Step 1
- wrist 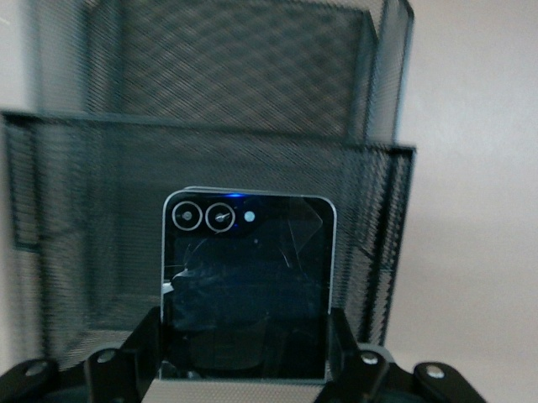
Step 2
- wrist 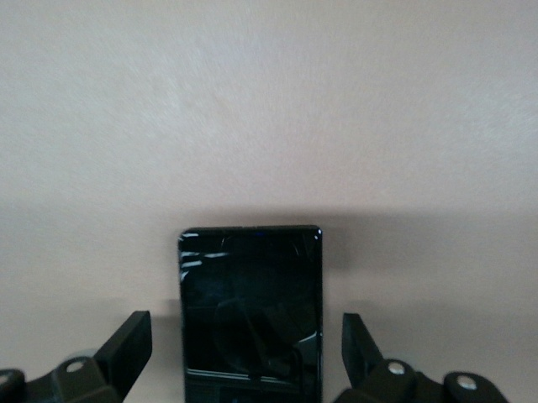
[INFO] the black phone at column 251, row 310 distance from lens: 15.3 centimeters.
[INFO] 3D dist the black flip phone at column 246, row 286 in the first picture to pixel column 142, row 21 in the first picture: 29.1 centimeters.
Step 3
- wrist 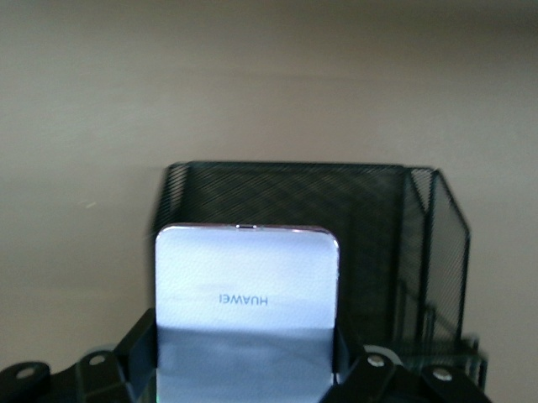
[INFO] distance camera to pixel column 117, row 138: 34.3 centimeters.
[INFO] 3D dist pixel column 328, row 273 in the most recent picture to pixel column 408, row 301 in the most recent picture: 27.1 centimeters.
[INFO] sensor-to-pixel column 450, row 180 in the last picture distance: 36.8 centimeters.
